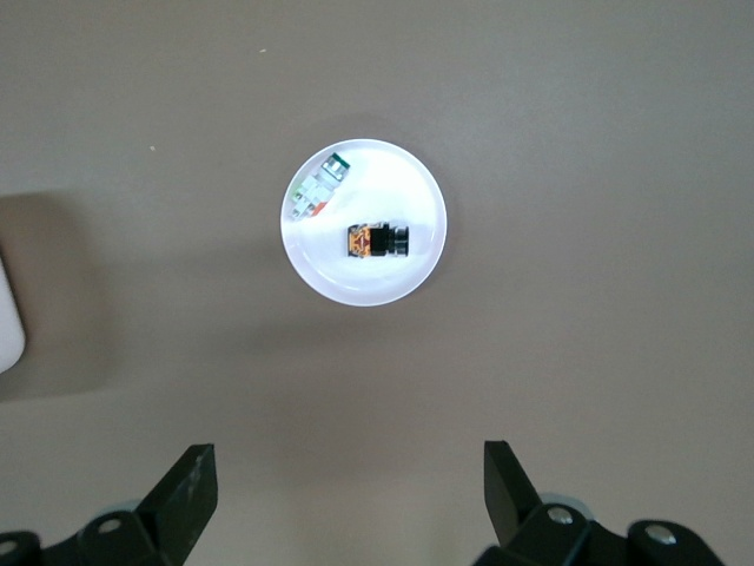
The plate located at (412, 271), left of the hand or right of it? Right.
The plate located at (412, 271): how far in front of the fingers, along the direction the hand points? 0.366 m.
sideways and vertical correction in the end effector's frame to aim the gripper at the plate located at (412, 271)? Right by 0.052 m, up by 0.033 m.
